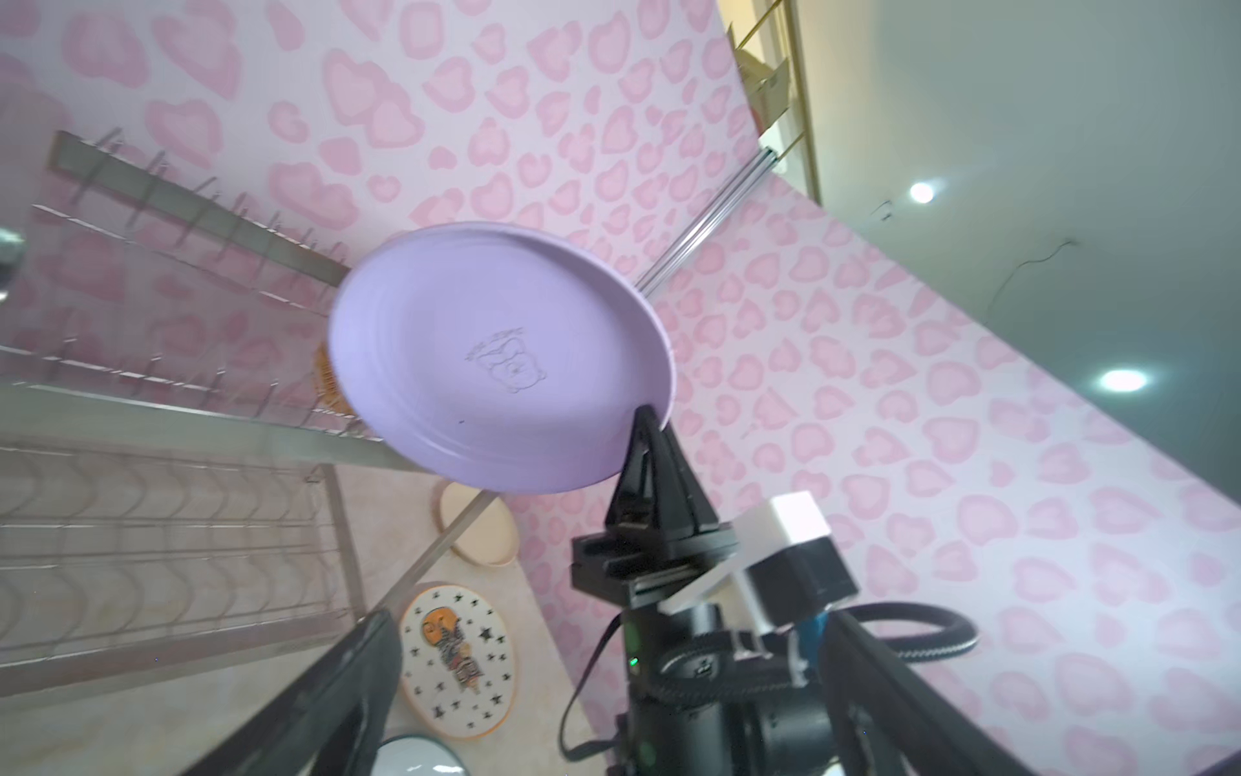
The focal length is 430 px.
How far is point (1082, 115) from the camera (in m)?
1.524
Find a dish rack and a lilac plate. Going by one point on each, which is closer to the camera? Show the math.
Dish rack: pixel (201, 222), depth: about 39.7 cm
Lilac plate: pixel (496, 363), depth: about 27.3 cm
Compare the depths: 27.3 < 39.7
Closer to the camera: lilac plate
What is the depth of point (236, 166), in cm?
48.5
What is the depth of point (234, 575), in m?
0.539
